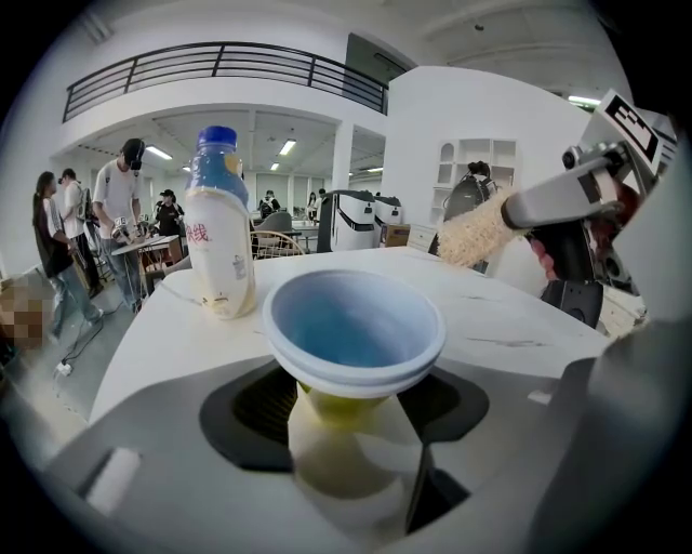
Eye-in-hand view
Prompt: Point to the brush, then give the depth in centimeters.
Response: 476,229, 10.1 cm

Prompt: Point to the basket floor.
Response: not in frame

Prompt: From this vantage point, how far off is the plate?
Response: not in view

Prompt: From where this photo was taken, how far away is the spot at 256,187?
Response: 477.6 cm

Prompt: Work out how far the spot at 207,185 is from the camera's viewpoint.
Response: 10.6 cm

